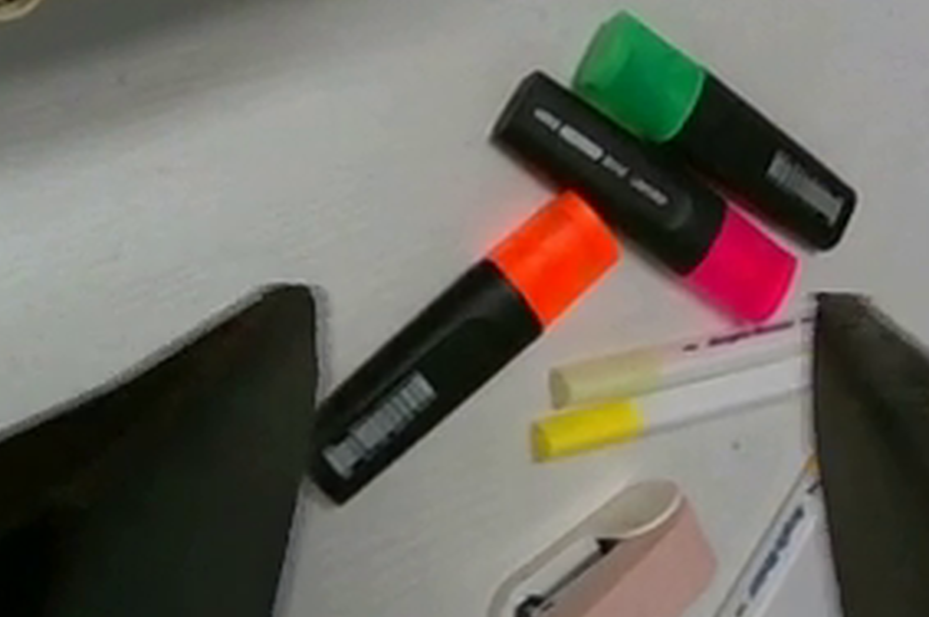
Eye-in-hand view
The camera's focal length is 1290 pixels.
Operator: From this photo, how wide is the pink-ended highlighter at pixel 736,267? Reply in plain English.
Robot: About 0.026 m across.
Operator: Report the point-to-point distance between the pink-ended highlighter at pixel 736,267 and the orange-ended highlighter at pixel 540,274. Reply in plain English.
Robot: 0.067 m
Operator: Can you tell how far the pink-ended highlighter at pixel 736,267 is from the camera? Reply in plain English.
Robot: It's 0.394 m away.
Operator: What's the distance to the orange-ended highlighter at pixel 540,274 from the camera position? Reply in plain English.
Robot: About 0.361 m.
